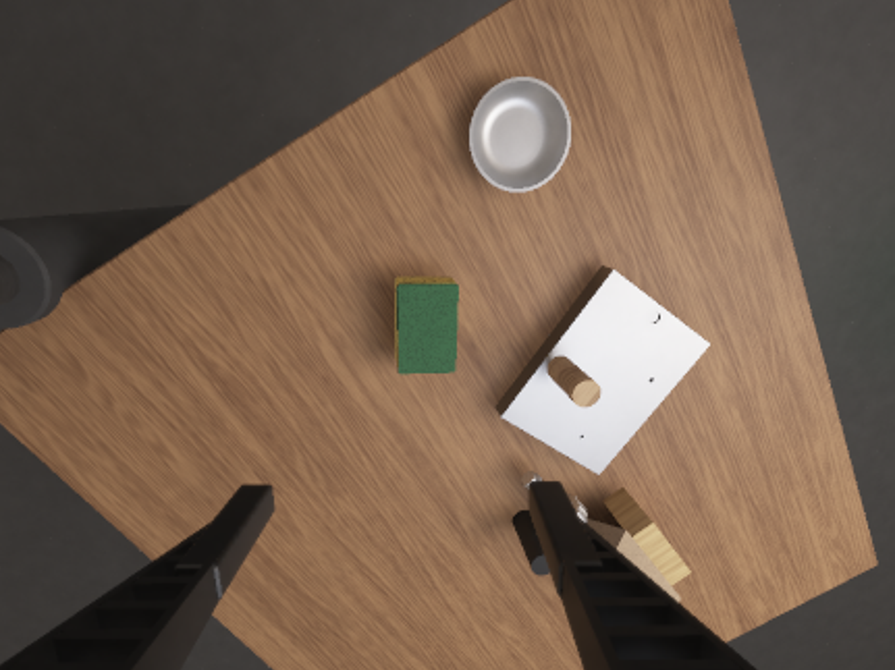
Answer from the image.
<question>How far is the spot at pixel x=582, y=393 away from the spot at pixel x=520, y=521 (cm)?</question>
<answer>21 centimetres</answer>
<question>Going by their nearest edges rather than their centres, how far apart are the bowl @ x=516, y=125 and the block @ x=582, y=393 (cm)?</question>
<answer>10 centimetres</answer>
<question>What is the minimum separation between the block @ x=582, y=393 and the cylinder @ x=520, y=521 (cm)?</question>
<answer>9 centimetres</answer>
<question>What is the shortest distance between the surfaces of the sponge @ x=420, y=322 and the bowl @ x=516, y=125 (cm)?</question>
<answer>9 centimetres</answer>
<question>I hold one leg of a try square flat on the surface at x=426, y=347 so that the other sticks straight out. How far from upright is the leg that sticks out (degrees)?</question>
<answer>0 deg</answer>
